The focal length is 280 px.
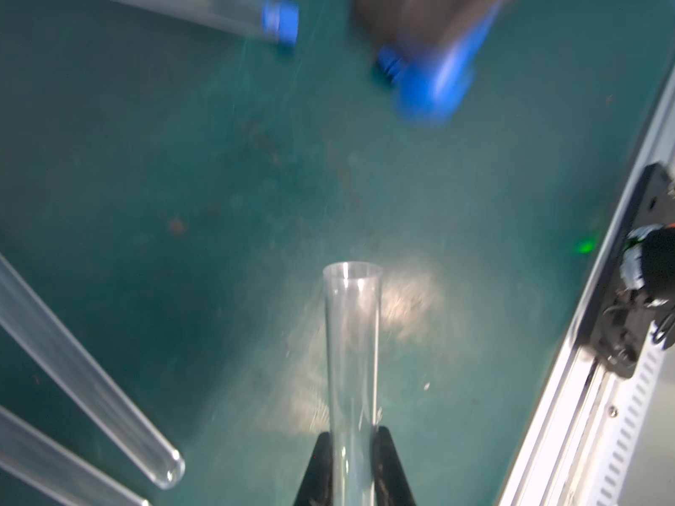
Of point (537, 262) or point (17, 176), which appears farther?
point (537, 262)

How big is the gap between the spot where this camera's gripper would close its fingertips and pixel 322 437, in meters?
0.012

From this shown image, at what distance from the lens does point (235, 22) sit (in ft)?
0.572

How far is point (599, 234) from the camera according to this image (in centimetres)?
25.6

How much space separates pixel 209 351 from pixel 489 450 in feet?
0.703

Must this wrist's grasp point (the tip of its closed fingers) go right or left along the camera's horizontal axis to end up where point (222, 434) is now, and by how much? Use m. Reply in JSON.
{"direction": "left", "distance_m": 0.069}

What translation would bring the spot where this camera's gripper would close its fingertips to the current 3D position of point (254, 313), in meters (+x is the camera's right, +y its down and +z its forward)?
(-0.053, -0.021, 0.073)

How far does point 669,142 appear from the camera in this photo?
0.292 metres

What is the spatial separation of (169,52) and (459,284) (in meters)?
0.226

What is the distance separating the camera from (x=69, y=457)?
0.138 meters

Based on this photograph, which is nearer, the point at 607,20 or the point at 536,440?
the point at 536,440

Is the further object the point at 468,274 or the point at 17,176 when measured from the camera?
the point at 468,274

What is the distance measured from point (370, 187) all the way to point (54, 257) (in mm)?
171

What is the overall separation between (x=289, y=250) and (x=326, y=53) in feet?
0.403

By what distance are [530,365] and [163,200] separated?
0.286 metres

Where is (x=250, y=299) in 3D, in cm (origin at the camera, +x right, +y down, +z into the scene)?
(-5.0, 2.6, 16.6)

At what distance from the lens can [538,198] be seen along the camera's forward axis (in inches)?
9.28

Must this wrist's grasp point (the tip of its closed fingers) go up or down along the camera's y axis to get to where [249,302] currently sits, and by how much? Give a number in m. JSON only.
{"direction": "up", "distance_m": 0.027}

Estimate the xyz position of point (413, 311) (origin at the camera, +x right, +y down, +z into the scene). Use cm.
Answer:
(5.4, 3.9, 19.5)

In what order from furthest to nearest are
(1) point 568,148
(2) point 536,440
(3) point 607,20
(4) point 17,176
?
(3) point 607,20, (1) point 568,148, (2) point 536,440, (4) point 17,176

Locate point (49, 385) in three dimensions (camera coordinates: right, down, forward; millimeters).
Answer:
(-136, 59, 139)

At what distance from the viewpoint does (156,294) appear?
153 millimetres

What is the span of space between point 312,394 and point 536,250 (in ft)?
0.691

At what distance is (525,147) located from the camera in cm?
23.5

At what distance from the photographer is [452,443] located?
0.198 meters

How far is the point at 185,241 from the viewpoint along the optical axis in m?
0.159

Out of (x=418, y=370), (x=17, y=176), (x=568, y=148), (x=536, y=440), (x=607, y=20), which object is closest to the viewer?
(x=17, y=176)
